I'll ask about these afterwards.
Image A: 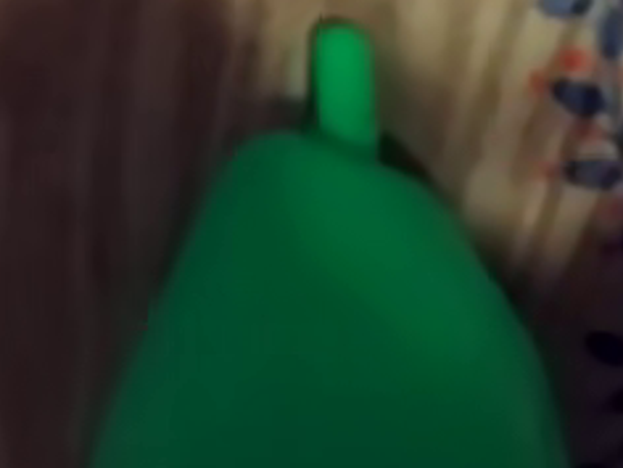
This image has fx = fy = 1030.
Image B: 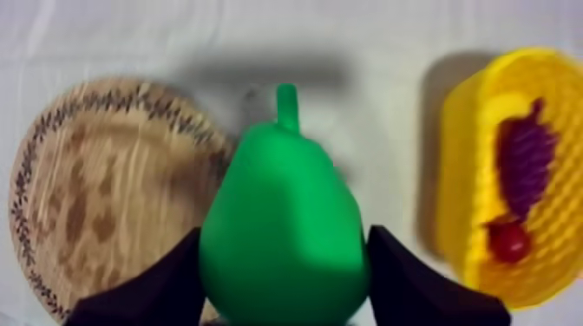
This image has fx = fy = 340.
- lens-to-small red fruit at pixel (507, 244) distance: 29.7 centimeters.
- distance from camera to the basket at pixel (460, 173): 24.8 centimeters.
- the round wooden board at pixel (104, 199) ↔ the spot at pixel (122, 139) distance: 6.5 centimeters.
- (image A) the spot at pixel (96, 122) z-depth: 14.6 centimeters.
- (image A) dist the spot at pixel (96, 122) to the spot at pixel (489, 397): 7.0 centimeters.
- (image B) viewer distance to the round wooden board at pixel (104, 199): 29.6 centimeters.
